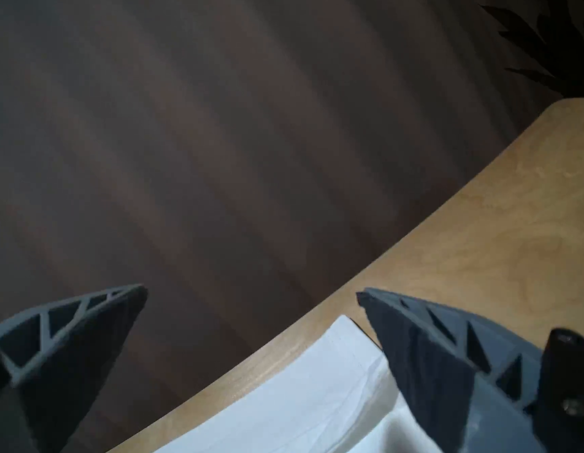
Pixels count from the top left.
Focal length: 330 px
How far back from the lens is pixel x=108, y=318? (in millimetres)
Somewhere near 84 mm.
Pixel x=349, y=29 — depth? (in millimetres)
I'd estimate 731 mm.
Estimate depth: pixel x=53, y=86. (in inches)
That's 24.4 in.
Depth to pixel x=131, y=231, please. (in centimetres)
Estimated at 74.1 cm.
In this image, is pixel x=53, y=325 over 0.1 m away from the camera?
nope
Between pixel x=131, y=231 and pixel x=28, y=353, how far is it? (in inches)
About 29.4 in.
